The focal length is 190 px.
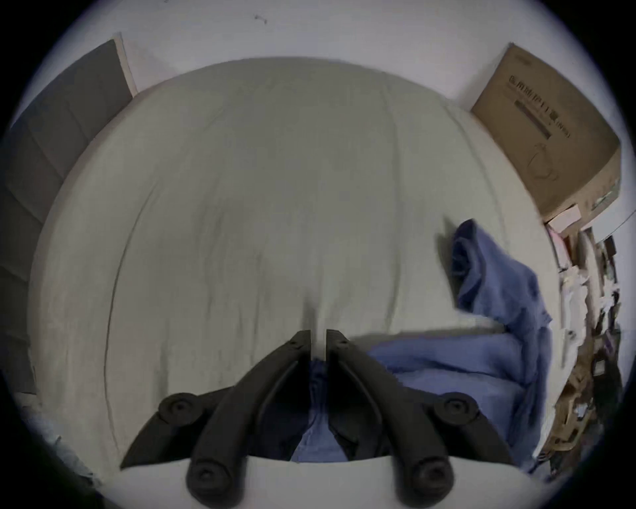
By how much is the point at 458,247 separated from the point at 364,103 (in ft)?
0.96

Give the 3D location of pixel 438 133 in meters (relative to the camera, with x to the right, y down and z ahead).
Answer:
(0.238, -0.242, 0.271)

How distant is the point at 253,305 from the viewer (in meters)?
0.13

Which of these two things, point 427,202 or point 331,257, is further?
point 427,202

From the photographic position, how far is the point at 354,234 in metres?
0.16

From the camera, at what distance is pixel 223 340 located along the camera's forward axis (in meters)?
0.12

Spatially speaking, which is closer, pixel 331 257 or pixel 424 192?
pixel 331 257

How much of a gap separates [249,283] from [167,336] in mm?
85

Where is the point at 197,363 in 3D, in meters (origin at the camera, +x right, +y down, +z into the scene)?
(-0.090, 0.081, 0.106)

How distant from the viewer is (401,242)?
0.535 feet

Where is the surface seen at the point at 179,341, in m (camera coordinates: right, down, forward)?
(-0.107, 0.066, 0.109)

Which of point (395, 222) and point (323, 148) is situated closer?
point (395, 222)

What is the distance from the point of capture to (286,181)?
0.17m

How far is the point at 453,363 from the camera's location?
0.416 feet

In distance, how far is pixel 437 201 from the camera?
0.19 metres

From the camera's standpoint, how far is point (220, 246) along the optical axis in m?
0.14

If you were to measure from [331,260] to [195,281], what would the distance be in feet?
0.36

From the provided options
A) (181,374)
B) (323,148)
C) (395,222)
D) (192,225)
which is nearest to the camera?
(181,374)

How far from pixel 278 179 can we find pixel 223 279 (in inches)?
4.11

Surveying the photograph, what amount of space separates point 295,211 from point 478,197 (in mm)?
284

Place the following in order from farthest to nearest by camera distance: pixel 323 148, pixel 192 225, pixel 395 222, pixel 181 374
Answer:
pixel 323 148 > pixel 395 222 > pixel 192 225 > pixel 181 374

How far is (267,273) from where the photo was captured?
13.8cm

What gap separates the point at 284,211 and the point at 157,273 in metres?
0.13
